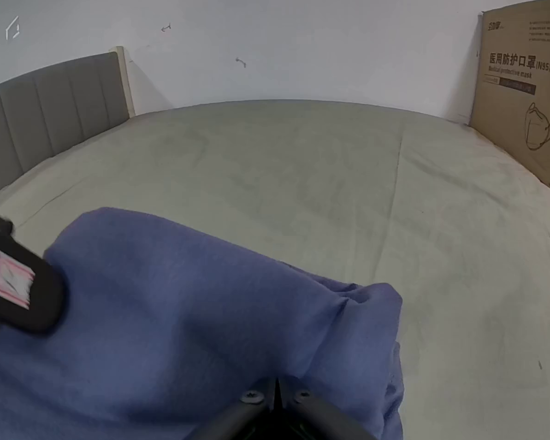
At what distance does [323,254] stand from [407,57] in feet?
3.285

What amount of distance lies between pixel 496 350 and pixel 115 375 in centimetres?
21.8

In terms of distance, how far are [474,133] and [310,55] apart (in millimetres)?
645

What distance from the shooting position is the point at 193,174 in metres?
0.335

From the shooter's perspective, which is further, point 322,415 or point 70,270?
point 70,270

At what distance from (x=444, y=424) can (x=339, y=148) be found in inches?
15.13

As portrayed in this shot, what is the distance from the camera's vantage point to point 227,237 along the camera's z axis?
0.214 m

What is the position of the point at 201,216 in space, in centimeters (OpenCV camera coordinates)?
(-7.0, -0.4, 24.4)

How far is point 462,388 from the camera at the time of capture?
3.73 inches

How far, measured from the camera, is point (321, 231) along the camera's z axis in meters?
0.216

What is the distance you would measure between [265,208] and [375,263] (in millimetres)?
116

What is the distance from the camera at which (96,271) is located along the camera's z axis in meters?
0.117

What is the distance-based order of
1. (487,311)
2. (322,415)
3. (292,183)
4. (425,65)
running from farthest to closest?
(425,65)
(292,183)
(487,311)
(322,415)

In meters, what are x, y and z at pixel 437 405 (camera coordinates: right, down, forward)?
(0.082, 0.089, 0.090)

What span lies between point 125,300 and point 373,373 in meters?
0.122

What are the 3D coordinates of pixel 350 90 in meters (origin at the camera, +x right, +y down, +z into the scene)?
(0.285, -0.515, 0.932)

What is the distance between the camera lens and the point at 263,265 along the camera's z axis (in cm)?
12.4

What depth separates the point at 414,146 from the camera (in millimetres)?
435

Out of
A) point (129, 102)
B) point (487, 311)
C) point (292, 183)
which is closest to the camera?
point (487, 311)

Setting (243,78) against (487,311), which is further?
(243,78)

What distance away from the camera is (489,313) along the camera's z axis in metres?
0.133

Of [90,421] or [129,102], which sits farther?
[129,102]

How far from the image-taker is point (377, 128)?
537mm
